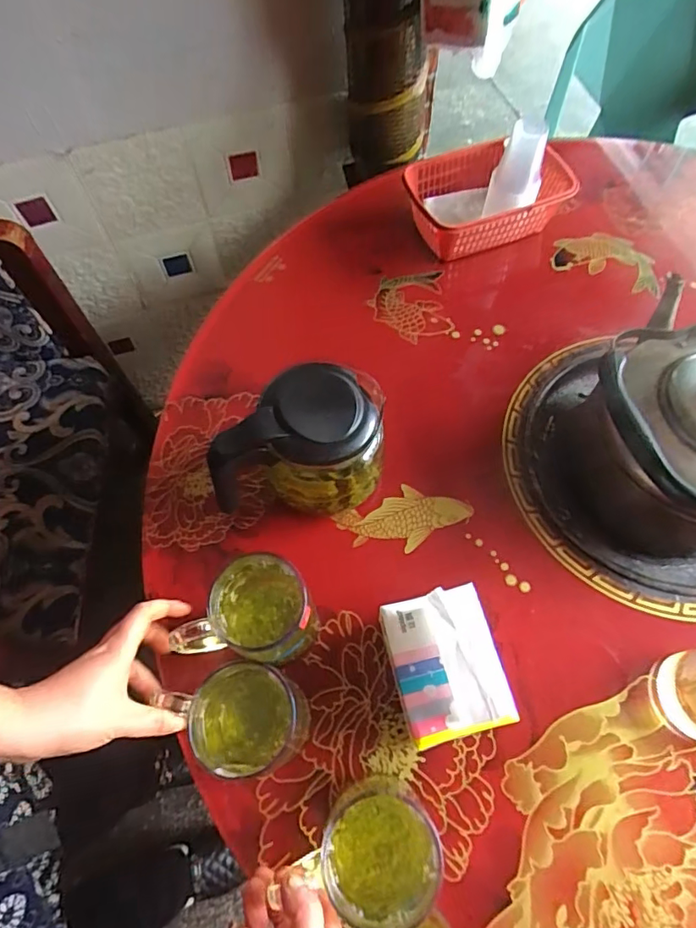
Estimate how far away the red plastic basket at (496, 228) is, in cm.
79.8
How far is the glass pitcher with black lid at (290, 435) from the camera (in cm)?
54.6
